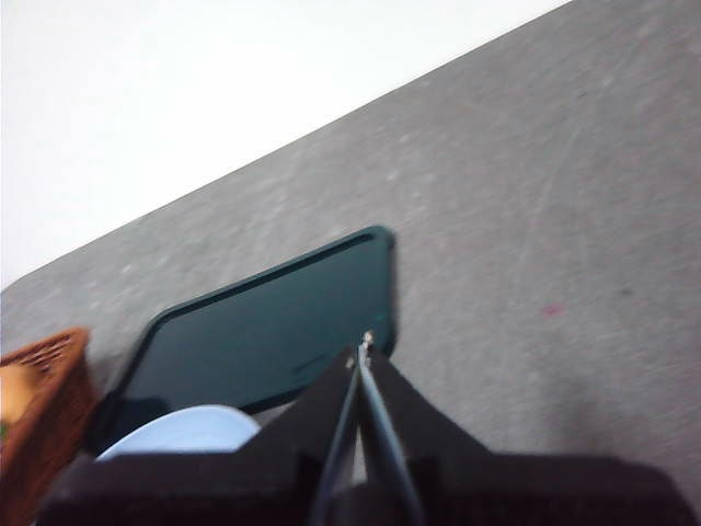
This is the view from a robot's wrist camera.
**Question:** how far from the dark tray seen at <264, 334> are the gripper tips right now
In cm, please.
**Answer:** 26.5

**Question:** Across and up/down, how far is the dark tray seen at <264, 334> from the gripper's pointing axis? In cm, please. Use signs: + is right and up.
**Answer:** -7.3, -11.6

